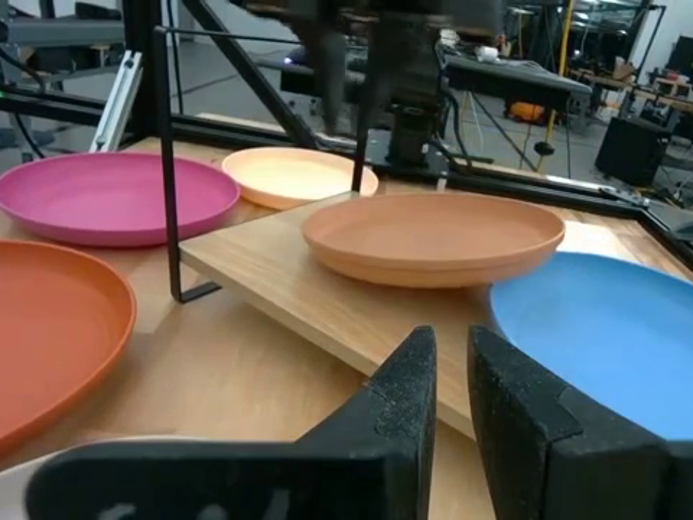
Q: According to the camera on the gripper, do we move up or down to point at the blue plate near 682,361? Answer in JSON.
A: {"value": "down"}
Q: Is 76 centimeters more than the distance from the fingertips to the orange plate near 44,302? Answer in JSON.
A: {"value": true}
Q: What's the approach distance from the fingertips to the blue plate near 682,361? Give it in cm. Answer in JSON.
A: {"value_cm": 17.4}
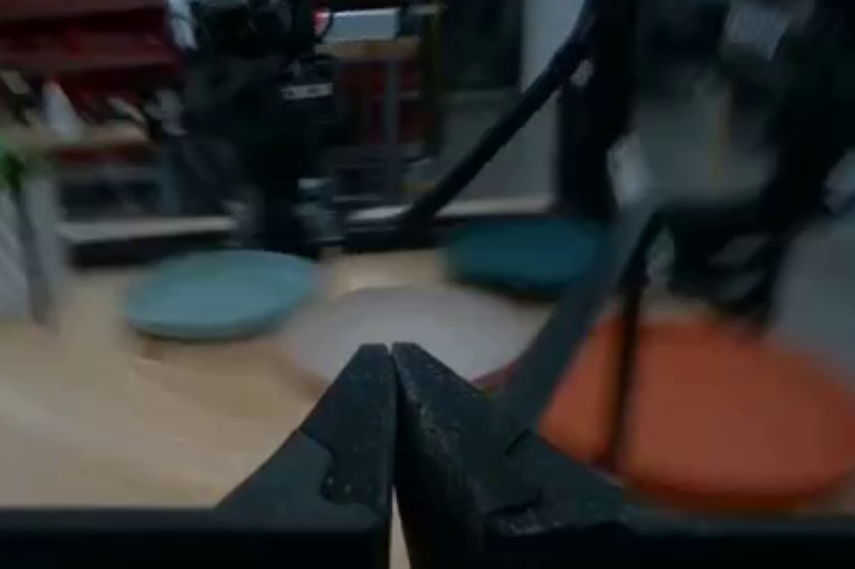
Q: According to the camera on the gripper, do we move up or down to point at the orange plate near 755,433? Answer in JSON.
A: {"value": "down"}
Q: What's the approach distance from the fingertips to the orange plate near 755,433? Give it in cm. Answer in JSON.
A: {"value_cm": 25.5}
